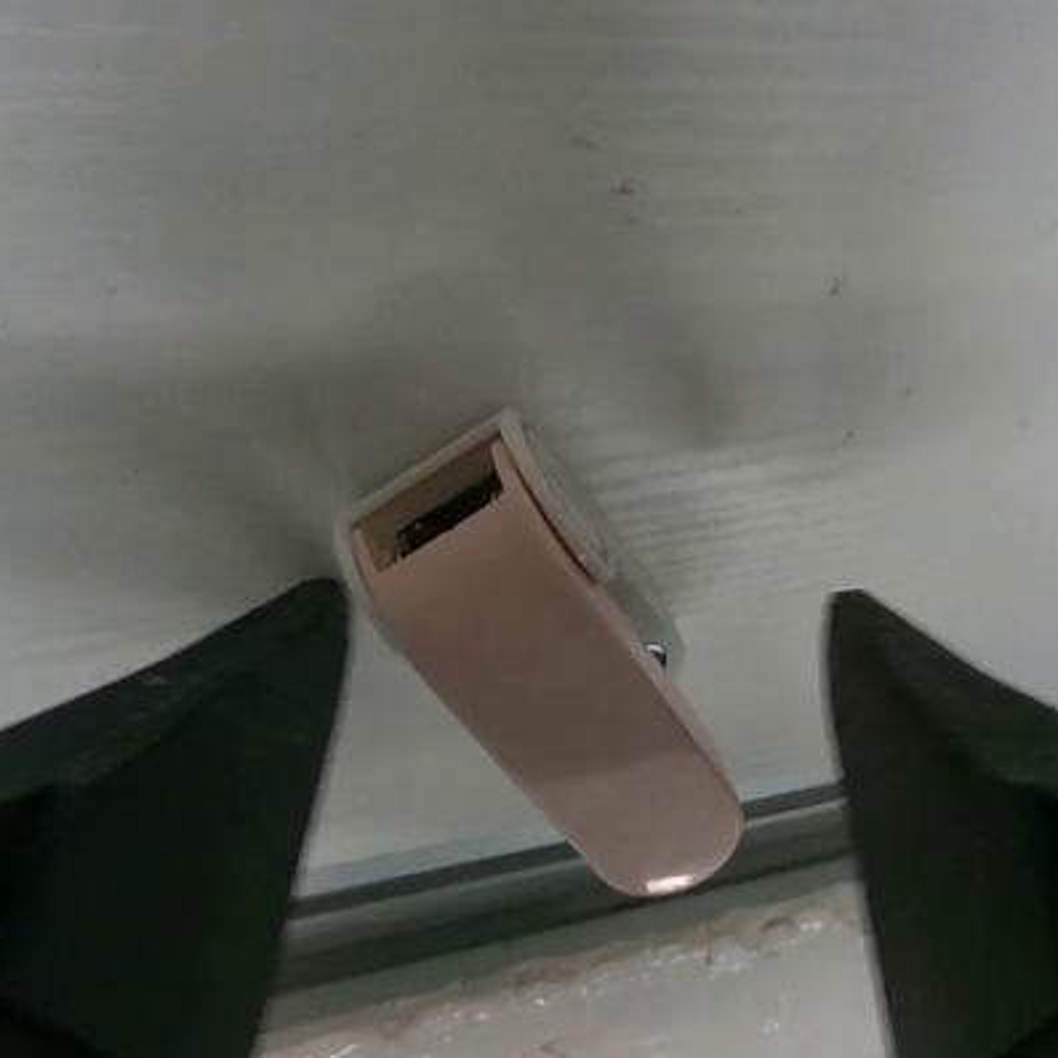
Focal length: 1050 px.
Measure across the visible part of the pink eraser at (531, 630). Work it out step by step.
Physical size ≈ 6.7 cm
Edge pixels: (412, 469), (710, 872)
Apparent size = √((710 - 412)² + (872 - 469)²) = 501 px
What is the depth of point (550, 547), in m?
0.120
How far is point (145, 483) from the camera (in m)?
0.128
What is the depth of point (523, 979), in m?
0.221
